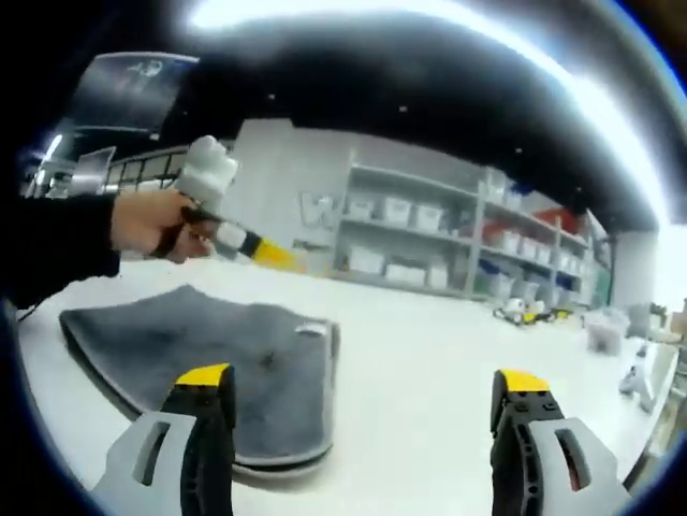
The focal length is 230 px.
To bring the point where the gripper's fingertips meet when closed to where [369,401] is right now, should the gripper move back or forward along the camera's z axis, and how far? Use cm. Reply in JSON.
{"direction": "forward", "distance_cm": 7.9}

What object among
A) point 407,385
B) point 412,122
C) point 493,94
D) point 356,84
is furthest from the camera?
point 412,122

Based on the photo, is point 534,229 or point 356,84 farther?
point 534,229

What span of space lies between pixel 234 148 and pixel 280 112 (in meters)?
0.855

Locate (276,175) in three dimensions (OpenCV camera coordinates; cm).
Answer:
(-109.0, -122.9, 272.7)

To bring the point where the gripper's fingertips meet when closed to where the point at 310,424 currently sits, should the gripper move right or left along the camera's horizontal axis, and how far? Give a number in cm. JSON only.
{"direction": "left", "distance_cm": 4.8}

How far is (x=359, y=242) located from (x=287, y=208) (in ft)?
3.398

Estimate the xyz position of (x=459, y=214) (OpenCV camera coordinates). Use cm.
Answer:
(144.9, -76.1, 296.0)

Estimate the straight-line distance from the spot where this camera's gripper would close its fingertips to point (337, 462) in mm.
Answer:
88

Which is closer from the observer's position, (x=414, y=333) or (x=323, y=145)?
(x=414, y=333)

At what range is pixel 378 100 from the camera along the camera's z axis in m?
2.318

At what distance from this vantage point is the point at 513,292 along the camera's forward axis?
9.558ft

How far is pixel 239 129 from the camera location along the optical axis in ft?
8.779

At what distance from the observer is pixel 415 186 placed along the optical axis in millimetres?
2503

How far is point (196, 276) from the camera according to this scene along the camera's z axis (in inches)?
23.42

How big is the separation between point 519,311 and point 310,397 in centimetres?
89.4

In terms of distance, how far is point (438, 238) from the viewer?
245.8 centimetres

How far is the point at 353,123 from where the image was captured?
2756 mm

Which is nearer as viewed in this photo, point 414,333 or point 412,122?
point 414,333

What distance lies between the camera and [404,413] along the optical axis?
0.623ft

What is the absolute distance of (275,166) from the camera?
2.714 meters

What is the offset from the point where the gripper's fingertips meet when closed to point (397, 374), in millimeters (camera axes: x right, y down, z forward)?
(41, 85, 146)

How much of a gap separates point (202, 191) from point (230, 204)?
3.028 m

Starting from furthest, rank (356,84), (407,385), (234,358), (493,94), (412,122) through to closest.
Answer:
(412,122) → (356,84) → (493,94) → (407,385) → (234,358)

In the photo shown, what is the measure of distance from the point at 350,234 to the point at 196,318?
263.1 cm

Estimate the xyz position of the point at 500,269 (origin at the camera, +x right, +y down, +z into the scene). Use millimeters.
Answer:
(2314, 22, 3188)

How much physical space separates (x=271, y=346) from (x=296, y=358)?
42mm
